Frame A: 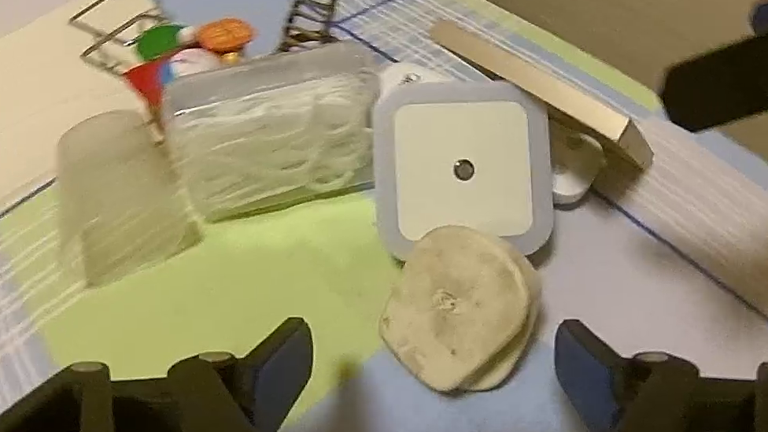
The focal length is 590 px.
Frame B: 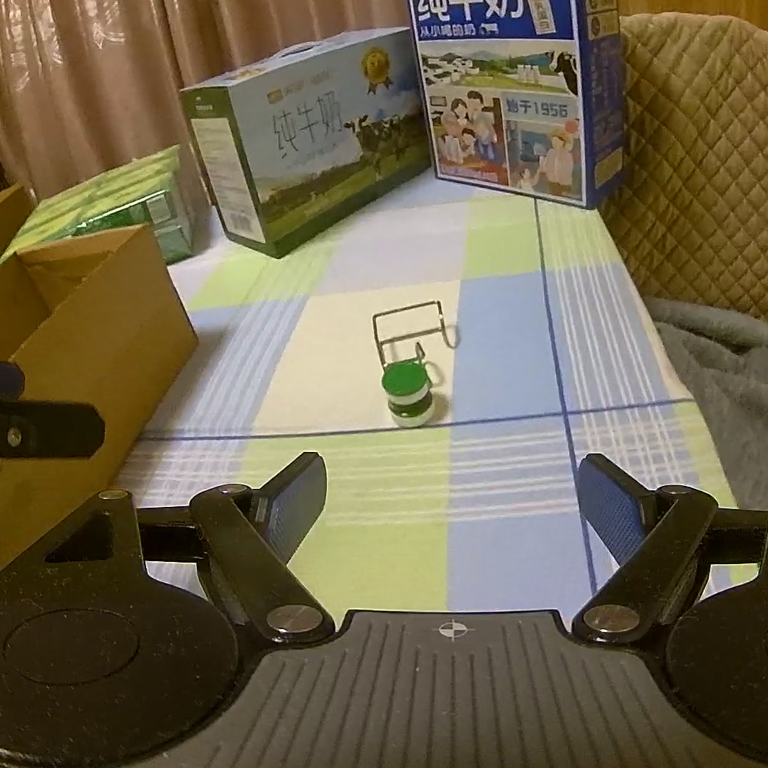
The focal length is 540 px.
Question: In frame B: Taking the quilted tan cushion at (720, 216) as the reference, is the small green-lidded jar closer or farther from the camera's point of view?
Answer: closer

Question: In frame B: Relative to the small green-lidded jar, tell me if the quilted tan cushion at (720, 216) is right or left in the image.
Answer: right

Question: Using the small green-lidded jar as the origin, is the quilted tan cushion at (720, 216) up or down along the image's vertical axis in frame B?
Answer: up

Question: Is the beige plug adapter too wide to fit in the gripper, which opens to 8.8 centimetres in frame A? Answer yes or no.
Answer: no

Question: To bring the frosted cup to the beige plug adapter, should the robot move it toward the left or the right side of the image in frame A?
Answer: right

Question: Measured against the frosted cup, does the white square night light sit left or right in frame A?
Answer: right

